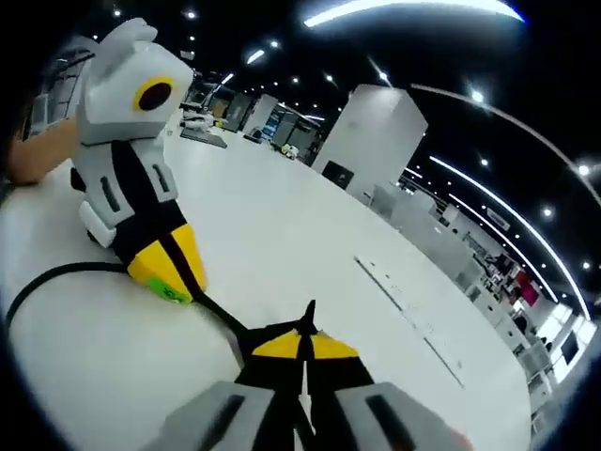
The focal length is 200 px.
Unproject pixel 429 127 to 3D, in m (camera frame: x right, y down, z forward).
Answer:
(2.527, -2.220, 2.882)

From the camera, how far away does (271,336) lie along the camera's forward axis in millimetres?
124

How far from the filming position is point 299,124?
512.6cm

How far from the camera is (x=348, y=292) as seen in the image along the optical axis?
227 mm

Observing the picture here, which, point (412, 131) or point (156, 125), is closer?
point (156, 125)

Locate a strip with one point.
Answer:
(375, 279)

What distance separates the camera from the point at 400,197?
213.6 centimetres

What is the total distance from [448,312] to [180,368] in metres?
0.476

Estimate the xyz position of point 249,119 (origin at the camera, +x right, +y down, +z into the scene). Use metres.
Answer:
(-1.612, -3.584, 5.037)

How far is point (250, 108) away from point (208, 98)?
15.409 feet

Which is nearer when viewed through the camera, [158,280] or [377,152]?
[158,280]

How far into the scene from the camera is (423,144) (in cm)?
365.2

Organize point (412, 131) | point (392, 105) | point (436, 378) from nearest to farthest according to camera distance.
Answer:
point (436, 378) < point (392, 105) < point (412, 131)

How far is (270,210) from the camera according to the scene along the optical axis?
0.326 meters

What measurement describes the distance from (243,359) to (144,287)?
0.084 metres

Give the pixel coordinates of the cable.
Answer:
[56,274]

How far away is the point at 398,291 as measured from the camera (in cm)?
29.3

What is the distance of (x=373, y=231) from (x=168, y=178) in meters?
0.551

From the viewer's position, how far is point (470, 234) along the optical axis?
4820 mm
